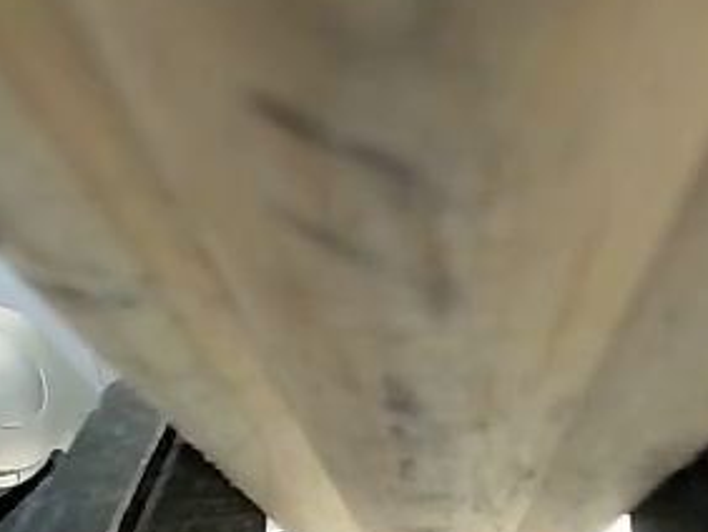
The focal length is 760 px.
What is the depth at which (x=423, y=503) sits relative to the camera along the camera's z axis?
68 millimetres

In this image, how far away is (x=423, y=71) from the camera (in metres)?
0.037

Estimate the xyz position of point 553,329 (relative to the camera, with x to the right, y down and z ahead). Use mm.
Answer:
(14, 4, 51)

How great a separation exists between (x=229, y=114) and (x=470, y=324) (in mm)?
20

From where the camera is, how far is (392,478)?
0.214 feet

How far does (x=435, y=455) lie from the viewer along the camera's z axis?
0.061m

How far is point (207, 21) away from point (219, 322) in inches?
0.98

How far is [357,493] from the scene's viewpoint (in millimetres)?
70

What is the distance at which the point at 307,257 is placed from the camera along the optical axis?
47 mm

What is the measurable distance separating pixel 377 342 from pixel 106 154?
0.020m

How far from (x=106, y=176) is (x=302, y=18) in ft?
0.054

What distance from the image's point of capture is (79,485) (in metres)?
0.066

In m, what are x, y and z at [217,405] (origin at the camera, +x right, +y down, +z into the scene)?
(-0.011, 0.011, 0.062)

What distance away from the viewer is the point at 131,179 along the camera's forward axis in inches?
1.79

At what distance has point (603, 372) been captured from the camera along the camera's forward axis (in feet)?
0.182

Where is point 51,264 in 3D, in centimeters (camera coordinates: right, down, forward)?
(-1.9, 0.0, 5.2)
